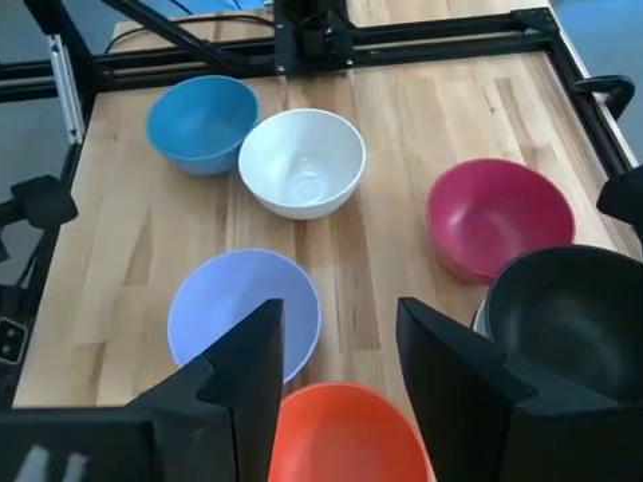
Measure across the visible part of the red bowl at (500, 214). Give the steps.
Actual size ~ 14.2 cm
Edges: (435, 242), (553, 185)
Size in the image = sqrt((553 - 435)**2 + (242 - 185)**2) = 131 px
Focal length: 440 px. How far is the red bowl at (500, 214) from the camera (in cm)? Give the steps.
Distance from the camera = focal length * actual size / size in the image = 440 * 14.2 / 131 = 47.7 cm
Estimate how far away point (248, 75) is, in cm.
70.0
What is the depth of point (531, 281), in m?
0.364
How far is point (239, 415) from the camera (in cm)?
6.2
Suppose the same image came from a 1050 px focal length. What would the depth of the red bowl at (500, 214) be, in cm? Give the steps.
Distance from the camera = focal length * actual size / size in the image = 1050 * 14.2 / 131 = 113.8 cm
